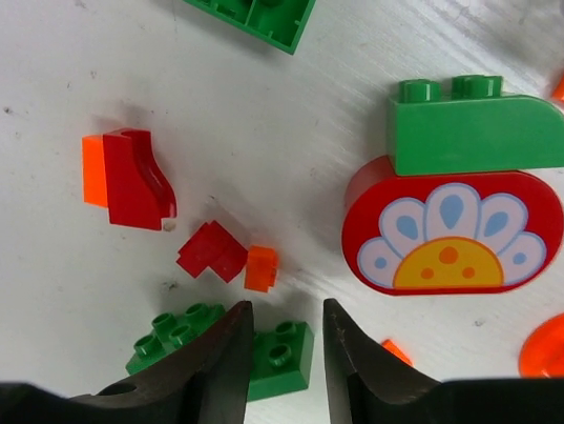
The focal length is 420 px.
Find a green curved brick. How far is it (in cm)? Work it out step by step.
Position in the image: (479, 128)
Opposite edges: (479, 74), (484, 171)
Size in pixels = √((484 - 479)² + (171 - 74)²) = 97 px
Physical size ≈ 2.5 cm
Depth = focal length · physical size / size in pixels = 420 · 2.5 / 97 = 10.8 cm
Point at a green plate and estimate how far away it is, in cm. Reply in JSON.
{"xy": [172, 330], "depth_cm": 15.9}
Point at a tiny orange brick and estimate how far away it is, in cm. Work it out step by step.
Position in the image: (262, 267)
Opposite edges: (257, 291), (265, 246)
Size in pixels = √((265 - 257)² + (291 - 246)²) = 46 px
Physical size ≈ 1.7 cm
Depth = focal length · physical size / size in pixels = 420 · 1.7 / 46 = 15.5 cm
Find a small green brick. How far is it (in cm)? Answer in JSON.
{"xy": [285, 358], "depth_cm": 15.2}
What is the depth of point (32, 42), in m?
0.140
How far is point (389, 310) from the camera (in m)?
0.169
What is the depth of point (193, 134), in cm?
14.7
